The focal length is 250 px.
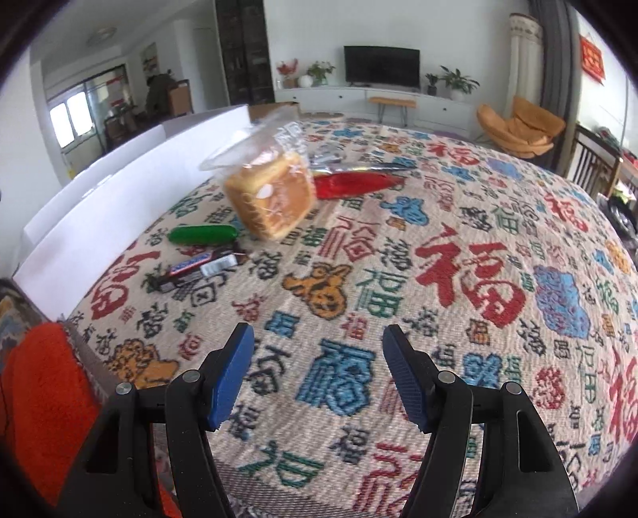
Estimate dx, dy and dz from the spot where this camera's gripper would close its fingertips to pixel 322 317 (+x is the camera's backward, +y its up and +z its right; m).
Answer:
(-0.055, -0.005, 0.004)

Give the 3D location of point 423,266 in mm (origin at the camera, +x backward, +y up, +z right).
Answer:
(-213, -3, 99)

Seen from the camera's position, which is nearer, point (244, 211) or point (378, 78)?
point (244, 211)

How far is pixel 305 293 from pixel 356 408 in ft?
0.331

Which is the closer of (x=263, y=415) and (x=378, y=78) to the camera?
(x=263, y=415)

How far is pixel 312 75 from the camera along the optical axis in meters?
2.381

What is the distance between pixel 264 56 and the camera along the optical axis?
2264 mm

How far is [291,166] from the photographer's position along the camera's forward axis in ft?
0.699

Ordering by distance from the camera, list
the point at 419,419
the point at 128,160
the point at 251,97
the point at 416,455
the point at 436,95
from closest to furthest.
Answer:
the point at 419,419, the point at 416,455, the point at 128,160, the point at 436,95, the point at 251,97

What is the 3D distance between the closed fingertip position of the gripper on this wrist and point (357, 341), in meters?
0.052

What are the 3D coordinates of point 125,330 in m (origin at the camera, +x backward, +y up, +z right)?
(-0.182, -0.065, -0.186)

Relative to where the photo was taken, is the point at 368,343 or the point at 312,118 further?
the point at 312,118

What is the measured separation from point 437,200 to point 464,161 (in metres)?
0.205

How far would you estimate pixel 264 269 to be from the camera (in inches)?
8.86

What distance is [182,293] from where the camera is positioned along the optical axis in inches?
8.37

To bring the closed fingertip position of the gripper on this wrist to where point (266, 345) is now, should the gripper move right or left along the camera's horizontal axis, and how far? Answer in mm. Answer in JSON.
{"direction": "left", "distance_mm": 37}

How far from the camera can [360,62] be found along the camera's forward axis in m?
2.085

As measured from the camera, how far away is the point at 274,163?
200 mm

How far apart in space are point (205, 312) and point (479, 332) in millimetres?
228

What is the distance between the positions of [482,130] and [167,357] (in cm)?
301.5

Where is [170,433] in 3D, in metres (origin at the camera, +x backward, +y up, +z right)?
(-0.045, -0.045, -0.038)

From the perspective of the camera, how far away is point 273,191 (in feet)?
0.679

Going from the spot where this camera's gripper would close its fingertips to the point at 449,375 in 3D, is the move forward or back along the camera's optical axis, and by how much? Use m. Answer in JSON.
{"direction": "back", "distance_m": 0.060}

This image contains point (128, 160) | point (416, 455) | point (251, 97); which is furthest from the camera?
point (251, 97)

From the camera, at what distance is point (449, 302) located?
183 millimetres

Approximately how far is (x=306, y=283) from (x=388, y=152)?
1.099 feet

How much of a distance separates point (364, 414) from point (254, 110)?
3258 millimetres
